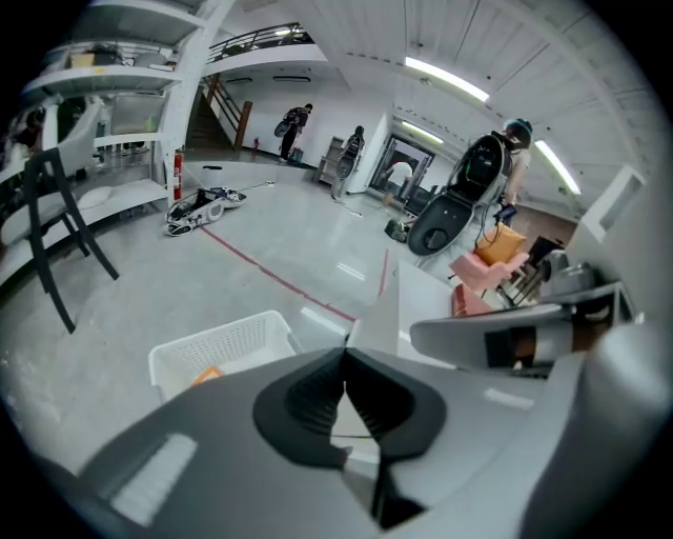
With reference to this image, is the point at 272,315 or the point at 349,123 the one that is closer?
the point at 272,315

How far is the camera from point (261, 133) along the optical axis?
3582 millimetres

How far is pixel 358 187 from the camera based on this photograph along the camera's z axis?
14.917 feet

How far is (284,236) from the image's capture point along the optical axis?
1.172 metres

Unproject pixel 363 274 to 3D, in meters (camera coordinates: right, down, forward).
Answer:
(0.166, 0.047, 1.171)

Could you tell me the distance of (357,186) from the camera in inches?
173.30

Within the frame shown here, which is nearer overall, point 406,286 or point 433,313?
point 433,313

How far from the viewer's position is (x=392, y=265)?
149.4 cm

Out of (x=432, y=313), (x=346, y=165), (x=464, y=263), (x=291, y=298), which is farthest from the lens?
(x=346, y=165)

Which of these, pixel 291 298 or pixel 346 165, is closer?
pixel 291 298

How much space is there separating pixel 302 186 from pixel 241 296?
9.100 feet

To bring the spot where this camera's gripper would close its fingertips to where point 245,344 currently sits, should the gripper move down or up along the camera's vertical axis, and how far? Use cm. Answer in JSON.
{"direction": "down", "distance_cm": 18.4}

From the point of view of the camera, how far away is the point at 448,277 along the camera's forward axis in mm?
1906

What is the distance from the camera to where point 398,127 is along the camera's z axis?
4.012 metres

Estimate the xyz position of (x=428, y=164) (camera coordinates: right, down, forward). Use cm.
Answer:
(330.7, -391.1, 494.0)

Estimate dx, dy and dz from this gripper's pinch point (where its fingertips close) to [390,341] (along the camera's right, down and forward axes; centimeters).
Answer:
(7.8, 7.5, 14.4)

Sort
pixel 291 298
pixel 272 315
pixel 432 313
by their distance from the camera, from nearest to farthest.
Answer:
pixel 432 313 → pixel 272 315 → pixel 291 298

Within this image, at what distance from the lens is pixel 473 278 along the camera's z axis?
4.023 feet

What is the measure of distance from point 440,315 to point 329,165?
4344 mm

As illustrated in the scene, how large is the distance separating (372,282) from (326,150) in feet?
13.196

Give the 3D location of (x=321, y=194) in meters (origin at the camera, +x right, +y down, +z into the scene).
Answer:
(-0.373, -1.391, 2.819)

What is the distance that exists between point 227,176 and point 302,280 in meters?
1.831

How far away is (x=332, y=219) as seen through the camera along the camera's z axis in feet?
6.208

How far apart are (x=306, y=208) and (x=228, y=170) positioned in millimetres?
1132

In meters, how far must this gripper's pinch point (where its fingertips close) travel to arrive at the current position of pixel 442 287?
0.474

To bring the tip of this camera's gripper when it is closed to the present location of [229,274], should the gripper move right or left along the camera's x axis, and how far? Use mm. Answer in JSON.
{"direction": "left", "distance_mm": 567}

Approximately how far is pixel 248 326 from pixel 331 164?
428.6 cm
